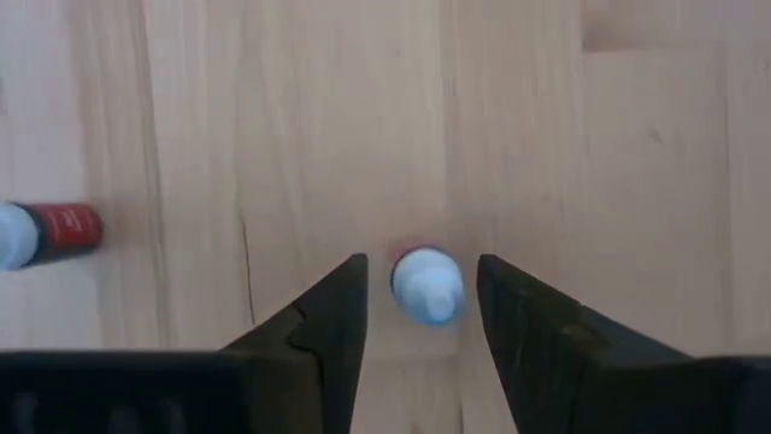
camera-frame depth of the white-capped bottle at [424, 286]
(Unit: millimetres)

About 102 millimetres.

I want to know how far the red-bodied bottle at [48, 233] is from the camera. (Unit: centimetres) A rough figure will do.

About 10 centimetres.

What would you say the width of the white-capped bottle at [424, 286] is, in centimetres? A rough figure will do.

About 2 centimetres.

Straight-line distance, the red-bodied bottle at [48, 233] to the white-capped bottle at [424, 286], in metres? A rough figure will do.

About 0.10 metres.

